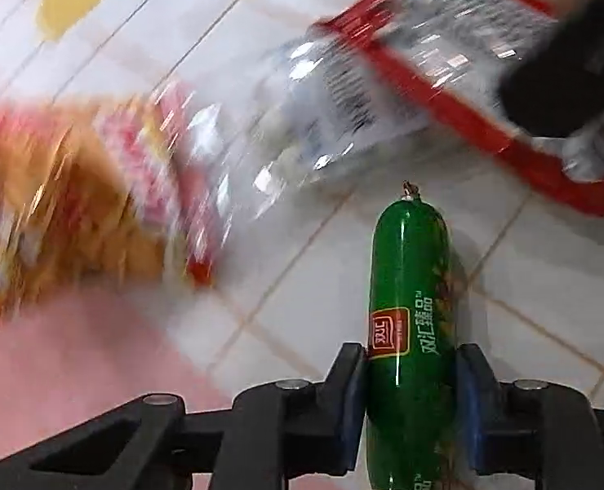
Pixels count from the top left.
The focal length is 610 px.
Query: How far is it from pixel (122, 228) over to pixel (428, 400) (centimeters)? Use a full sentence.
Result: The distance from pixel (122, 228) to pixel (428, 400) is 10.1 centimeters.
Query: Check which of pixel (56, 476) and pixel (122, 228) is farther from the camera. Use a full sentence.
Result: From the camera's viewpoint, the farther of pixel (56, 476) and pixel (122, 228) is pixel (122, 228).
Query: How far would I have to move to get from pixel (428, 179) to pixel (295, 346) in a straight line (centimeters)? Use a full sentence.
Result: Going straight from pixel (428, 179) to pixel (295, 346) covers 6.7 centimeters.
Query: How far from the camera would you say pixel (428, 179) is (centimeters)? Use a full sentence.
Result: From where the picture was taken, pixel (428, 179) is about 18.9 centimeters away.
Query: Judging from the image, how far is pixel (56, 476) from pixel (297, 108) (centimeters)? Use a full sentence.
Result: In the real scene, pixel (56, 476) and pixel (297, 108) are separated by 14.4 centimeters, point to point.
Query: Along the viewing direction, how far away is pixel (428, 400) (centimeters)? Use a full sentence.
Result: The estimated depth of pixel (428, 400) from the camera is 13.7 centimeters.
Query: Compute the depth of pixel (228, 211) in camera coordinates. In centimeters, please. Use a full sentence.
Result: The z-distance from the camera to pixel (228, 211) is 20.6 centimeters.
Query: Less than 9.7 centimeters between the lens and pixel (295, 346)? (yes/no)
Result: No.
